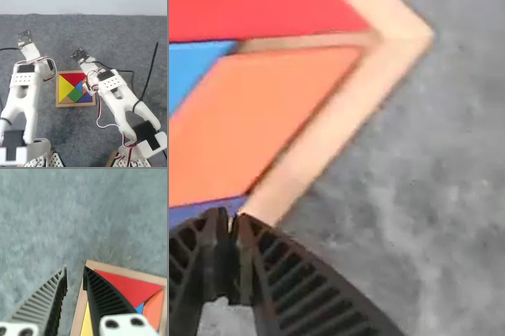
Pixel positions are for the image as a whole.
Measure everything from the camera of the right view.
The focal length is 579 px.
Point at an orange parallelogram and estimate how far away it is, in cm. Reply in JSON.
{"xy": [233, 124], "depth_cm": 14.8}
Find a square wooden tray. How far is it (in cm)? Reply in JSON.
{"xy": [389, 35], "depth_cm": 15.0}
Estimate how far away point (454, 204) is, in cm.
16.4
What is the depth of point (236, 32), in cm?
14.5
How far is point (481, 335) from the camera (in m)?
0.17
